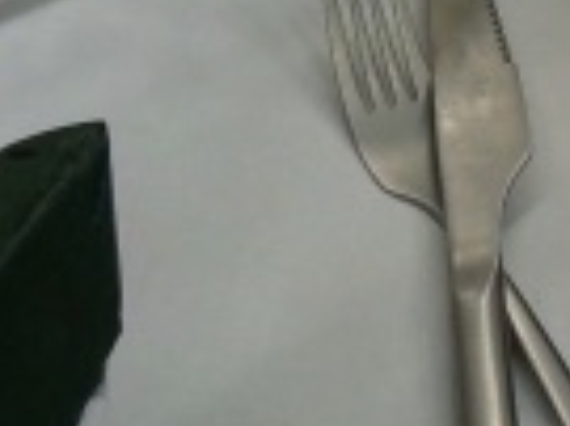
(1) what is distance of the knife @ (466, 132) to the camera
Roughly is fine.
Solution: approx. 8 inches
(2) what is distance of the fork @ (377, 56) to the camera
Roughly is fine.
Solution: approx. 9 inches
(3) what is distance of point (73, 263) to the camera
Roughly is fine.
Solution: approx. 3 inches
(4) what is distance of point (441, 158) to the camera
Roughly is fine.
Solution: approx. 8 inches
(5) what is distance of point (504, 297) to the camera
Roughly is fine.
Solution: approx. 7 inches
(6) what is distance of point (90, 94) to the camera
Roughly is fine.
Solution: approx. 8 inches
